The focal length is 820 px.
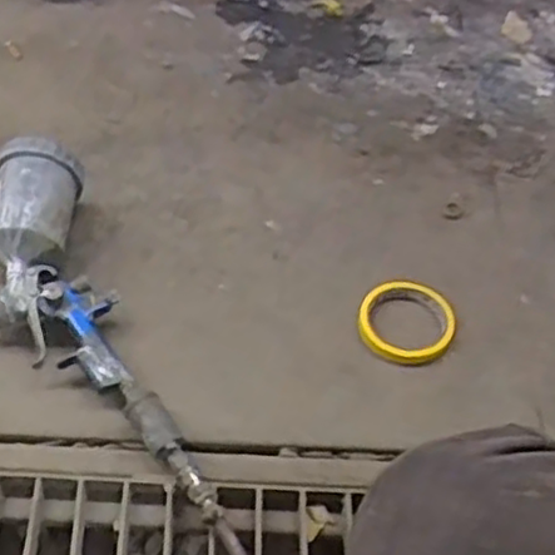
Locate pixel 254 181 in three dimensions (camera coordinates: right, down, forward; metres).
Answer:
(-0.028, -0.109, 0.964)

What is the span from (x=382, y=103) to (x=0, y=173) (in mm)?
486

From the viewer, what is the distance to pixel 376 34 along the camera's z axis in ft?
3.814

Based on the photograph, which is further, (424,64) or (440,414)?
(424,64)

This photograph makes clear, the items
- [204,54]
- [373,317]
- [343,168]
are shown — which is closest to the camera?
[373,317]

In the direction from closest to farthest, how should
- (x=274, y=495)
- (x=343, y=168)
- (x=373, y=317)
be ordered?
(x=274, y=495) → (x=373, y=317) → (x=343, y=168)

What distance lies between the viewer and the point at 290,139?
1.011 m

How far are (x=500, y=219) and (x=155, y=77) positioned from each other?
18.05 inches

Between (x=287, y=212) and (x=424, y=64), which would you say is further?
(x=424, y=64)

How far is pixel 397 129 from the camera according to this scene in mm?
1057

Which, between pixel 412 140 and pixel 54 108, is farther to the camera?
pixel 412 140

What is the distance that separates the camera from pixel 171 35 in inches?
44.69

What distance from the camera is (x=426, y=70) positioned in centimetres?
113.3

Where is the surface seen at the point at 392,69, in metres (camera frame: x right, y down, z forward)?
(0.142, -0.262, 1.118)

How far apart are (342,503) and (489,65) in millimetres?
637

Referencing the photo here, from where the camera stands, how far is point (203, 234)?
94.7cm

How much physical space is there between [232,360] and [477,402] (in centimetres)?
24.1

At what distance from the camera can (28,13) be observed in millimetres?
1101

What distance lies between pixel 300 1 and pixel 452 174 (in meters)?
0.363

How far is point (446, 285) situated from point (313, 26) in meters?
0.461

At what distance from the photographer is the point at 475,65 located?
3.737 feet

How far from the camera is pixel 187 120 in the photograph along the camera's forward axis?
1006 mm

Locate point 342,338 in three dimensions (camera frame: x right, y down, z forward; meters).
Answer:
(0.065, 0.064, 0.860)
